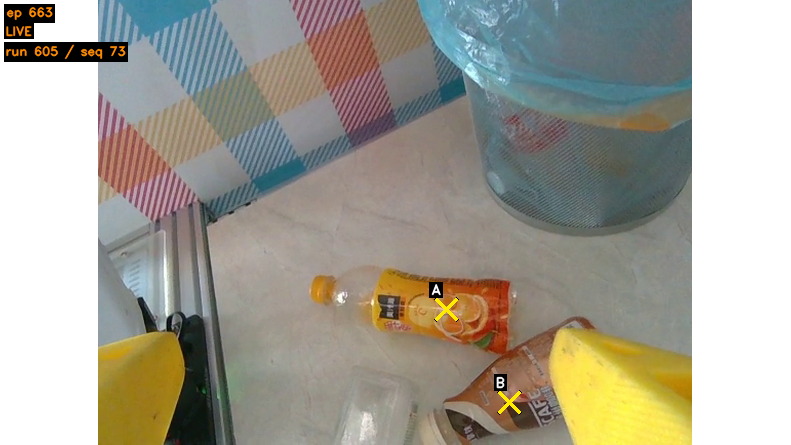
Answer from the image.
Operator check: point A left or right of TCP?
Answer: right
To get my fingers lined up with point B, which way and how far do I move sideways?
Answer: right: 11 cm
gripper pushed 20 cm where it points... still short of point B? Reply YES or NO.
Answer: NO
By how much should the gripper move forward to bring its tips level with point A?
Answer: 21 cm
